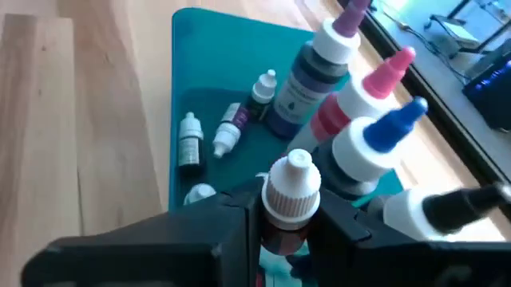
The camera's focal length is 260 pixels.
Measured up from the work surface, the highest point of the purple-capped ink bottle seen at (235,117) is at 20mm.
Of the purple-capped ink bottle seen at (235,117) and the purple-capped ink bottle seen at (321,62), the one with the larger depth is the purple-capped ink bottle seen at (235,117).
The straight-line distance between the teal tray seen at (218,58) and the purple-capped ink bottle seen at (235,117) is 51mm.
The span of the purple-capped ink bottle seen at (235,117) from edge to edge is 16mm.
